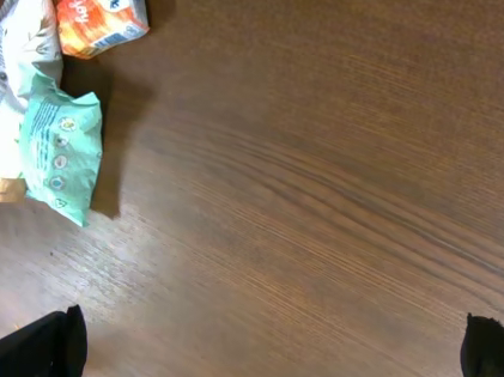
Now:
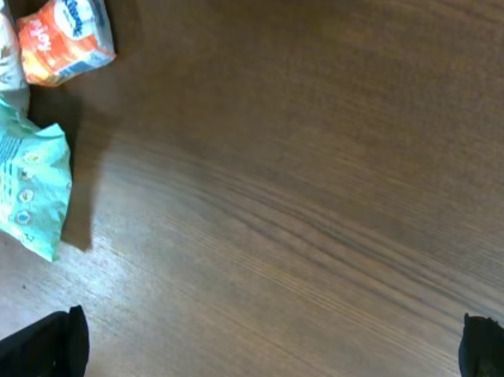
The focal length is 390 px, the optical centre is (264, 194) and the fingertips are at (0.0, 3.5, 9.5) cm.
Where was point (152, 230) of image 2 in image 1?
[179, 197]
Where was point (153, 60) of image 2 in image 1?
[186, 33]
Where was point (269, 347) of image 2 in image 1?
[291, 309]
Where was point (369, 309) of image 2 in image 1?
[390, 271]
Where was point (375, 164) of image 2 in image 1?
[398, 132]
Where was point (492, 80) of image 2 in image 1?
out of view
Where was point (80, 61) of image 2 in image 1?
[116, 33]
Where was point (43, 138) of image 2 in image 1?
[79, 105]
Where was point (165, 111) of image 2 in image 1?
[195, 83]
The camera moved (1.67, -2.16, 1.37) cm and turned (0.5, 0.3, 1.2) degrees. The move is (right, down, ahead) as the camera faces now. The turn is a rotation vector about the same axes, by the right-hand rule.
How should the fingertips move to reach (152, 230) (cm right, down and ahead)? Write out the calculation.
Same point in image 1: (179, 197)
Lens distortion: small
Corrected for the turn = (179, 197) rotated by (-0.5, -0.3, -1.2) degrees = (177, 202)
Shift in y = 202 − 230 = -28 px
Pixels from centre = 202 − 194 = 8 px
Depth = (focal length × move down − pixels from centre × move ahead) / shift = (390 × (-2.16) − 8 × 1.37) / (-28) = (-842.4 − 10.96) / (-28) = -853.36 / (-28) = 30.5 cm
Right of the camera = (x − centre x) × depth / focal length = (152 − 264) × 30.5 / 390 = -8.8 cm
Down from the camera = (y − centre y) × depth / focal length = (230 − 194) × 30.5 / 390 = 2.8 cm
From the fingertips = (right, down, depth) − fingertips = (-8.8, 2.8, 30.5) − (0.0, 3.5, 9.5) = (-8.8, -0.7, 21.0) cm
Would closing now pinch that exact spot? no
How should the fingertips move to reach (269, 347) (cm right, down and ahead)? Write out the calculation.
Same point in image 1: (291, 309)
Lens distortion: small
Corrected for the turn = (291, 309) rotated by (-0.5, -0.3, -1.2) degrees = (291, 312)
Shift in y = 312 − 347 = -35 px
Pixels from centre = 312 − 194 = 118 px
Depth = (focal length × move down − pixels from centre × move ahead) / shift = (390 × (-2.16) − 118 × 1.37) / (-35) = (-842.4 − 161.66) / (-35) = -1004.06 / (-35) = 28.7 cm
Right of the camera = (x − centre x) × depth / focal length = (269 − 264) × 28.7 / 390 = 0.4 cm
Down from the camera = (y − centre y) × depth / focal length = (347 − 194) × 28.7 / 390 = 11.3 cm
From the fingertips = (right, down, depth) − fingertips = (0.4, 11.3, 28.7) − (0.0, 3.5, 9.5) = (0.4, 7.8, 19.2) cm
Would closing now pinch that exact spot? no
